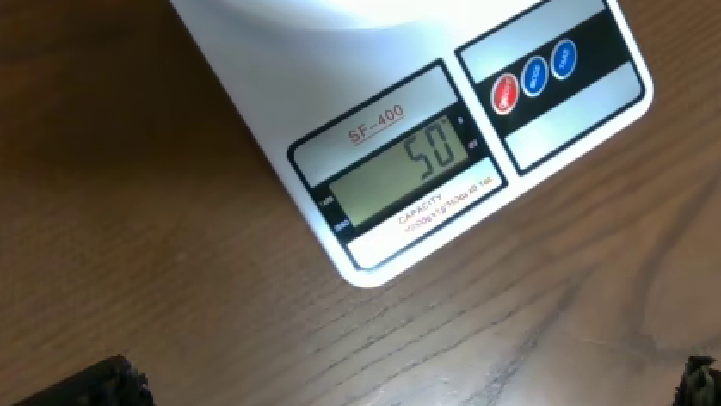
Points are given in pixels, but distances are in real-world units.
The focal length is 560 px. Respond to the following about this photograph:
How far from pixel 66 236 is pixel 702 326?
0.268 metres

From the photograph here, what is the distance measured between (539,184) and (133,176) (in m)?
0.162

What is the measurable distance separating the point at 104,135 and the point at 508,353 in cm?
18.1

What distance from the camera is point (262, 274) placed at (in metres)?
0.222

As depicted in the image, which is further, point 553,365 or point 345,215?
point 553,365

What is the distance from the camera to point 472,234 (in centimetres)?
23.0

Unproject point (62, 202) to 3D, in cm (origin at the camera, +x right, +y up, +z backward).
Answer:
(-10.9, 0.0, -21.7)

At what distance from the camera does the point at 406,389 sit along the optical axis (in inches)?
8.90

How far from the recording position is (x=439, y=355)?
228mm

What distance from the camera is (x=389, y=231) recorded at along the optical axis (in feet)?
0.688

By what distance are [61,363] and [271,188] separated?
9.9cm

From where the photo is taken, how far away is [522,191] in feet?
0.712

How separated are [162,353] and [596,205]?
0.186 meters

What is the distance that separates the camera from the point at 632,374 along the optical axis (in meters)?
0.235

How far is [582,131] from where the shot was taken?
219 millimetres

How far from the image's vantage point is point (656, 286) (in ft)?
0.777

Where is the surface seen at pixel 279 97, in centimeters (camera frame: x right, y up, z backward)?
(-2.8, 3.7, -20.0)

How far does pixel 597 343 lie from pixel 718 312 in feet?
0.202

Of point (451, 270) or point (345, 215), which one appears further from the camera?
point (451, 270)

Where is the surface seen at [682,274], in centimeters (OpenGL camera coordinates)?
(14.5, -3.2, -23.8)
